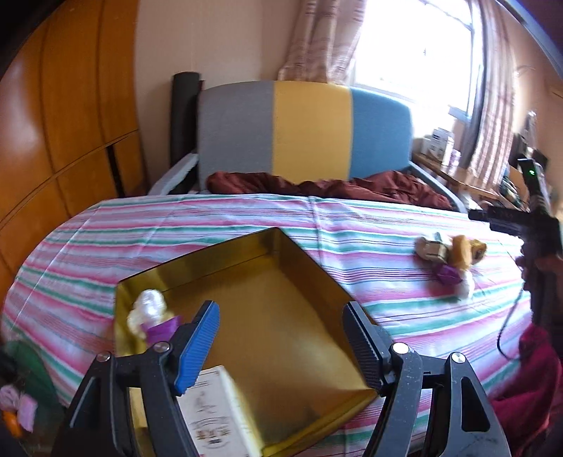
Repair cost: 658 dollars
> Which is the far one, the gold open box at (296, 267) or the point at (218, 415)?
the gold open box
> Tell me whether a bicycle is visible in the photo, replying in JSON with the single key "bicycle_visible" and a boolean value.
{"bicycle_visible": false}
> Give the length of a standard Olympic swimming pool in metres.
50 metres
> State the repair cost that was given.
658 dollars
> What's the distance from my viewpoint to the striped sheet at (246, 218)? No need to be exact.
46 centimeters
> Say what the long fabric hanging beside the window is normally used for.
Blocking light and giving privacy
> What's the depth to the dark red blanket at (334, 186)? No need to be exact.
55 centimeters
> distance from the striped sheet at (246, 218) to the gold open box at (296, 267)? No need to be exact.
19 centimeters
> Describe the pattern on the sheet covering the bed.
Multicoloured stripes
